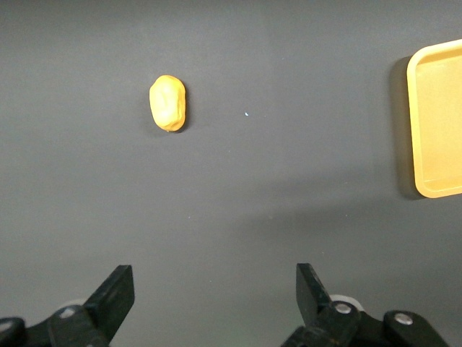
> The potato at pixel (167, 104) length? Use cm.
9.2
